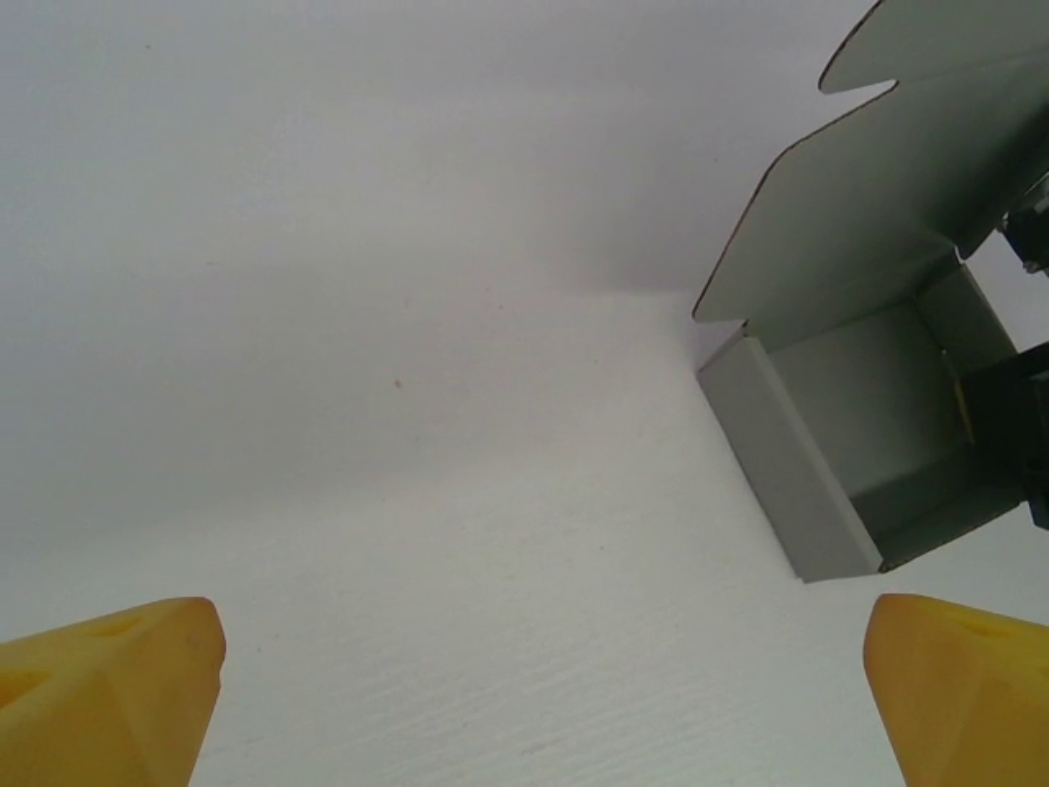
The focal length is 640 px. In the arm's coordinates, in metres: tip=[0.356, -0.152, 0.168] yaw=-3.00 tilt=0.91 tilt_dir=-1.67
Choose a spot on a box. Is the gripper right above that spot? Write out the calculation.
Box: pixel (831, 392)
Going straight down, the gripper lands at: (408, 656)
Offset right in the picture ≈ 0.190 m
Offset up in the picture ≈ 0.116 m
Picture right, in the arm's axes = (cos(yaw), sin(yaw)) = (cos(-3.00), sin(-3.00)) = (-0.990, -0.141)
Picture up, in the arm's axes = (-sin(yaw), cos(yaw)) = (0.141, -0.990)
Move = offset right * picture right + offset up * picture up = 0.190 * (-0.990, -0.141) + 0.116 * (0.141, -0.990) = (-0.172, -0.142) m
New position = tip + move = (0.356, -0.152) + (-0.172, -0.142) = (0.184, -0.294) m
Distance to move = sqrt((-0.172)^2 + (-0.142)^2) = 0.223 m
Lined up (within 0.02 m)? 0.223 >= 0.02, so no
